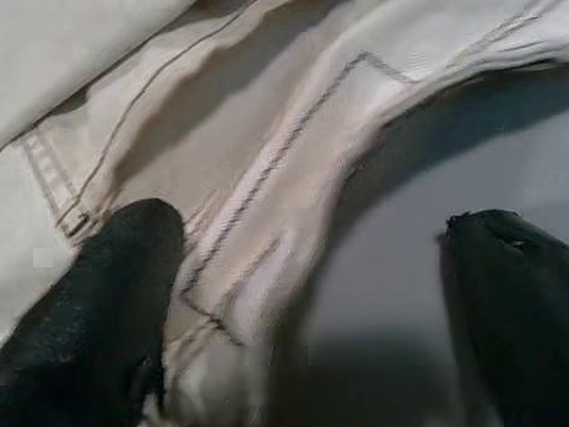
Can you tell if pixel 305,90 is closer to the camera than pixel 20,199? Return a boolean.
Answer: True
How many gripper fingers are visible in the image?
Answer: Two fingers
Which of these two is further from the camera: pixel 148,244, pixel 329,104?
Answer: Pixel 329,104
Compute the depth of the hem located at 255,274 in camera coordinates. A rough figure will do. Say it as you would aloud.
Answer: Ten centimetres
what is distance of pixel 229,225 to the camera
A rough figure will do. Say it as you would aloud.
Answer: Eleven centimetres
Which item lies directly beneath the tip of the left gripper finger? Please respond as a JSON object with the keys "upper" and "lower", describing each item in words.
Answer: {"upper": "left gripper finger", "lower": "pale fabric with dark stitching"}
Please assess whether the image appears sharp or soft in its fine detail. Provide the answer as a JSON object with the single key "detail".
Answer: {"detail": "soft"}
